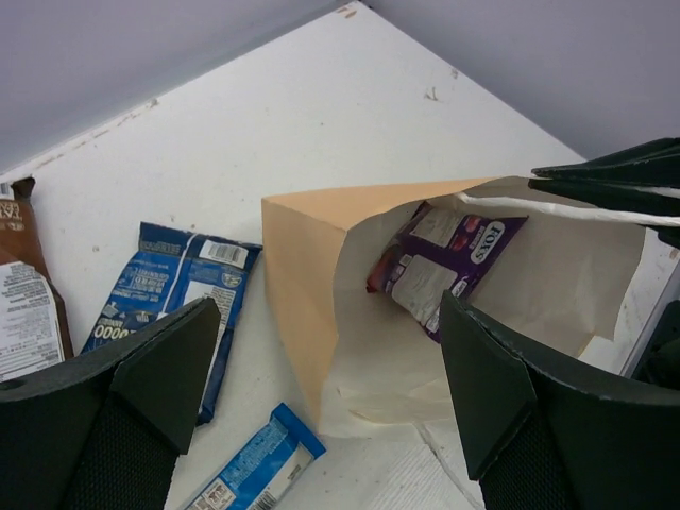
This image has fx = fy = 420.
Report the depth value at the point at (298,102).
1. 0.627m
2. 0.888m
1
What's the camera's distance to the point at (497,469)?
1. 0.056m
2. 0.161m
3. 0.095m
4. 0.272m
3
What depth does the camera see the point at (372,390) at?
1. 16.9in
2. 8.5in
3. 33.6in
1
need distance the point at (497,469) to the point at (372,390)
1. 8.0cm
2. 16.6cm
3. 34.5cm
3
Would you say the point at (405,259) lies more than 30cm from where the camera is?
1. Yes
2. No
1
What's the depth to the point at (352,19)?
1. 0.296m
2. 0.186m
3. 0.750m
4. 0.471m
3
